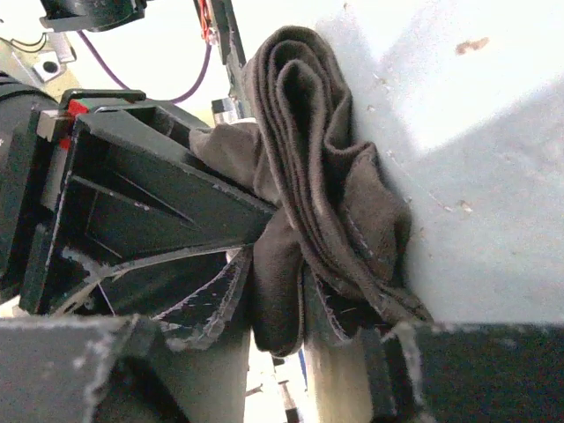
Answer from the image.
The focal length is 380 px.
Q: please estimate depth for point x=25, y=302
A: From the viewpoint of this photo, point x=25, y=302 is 6.3 inches away.
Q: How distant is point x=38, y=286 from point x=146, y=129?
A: In the real scene, point x=146, y=129 and point x=38, y=286 are separated by 3.2 inches, point to point.
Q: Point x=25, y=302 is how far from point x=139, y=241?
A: The actual distance between point x=139, y=241 and point x=25, y=302 is close to 2.3 inches.
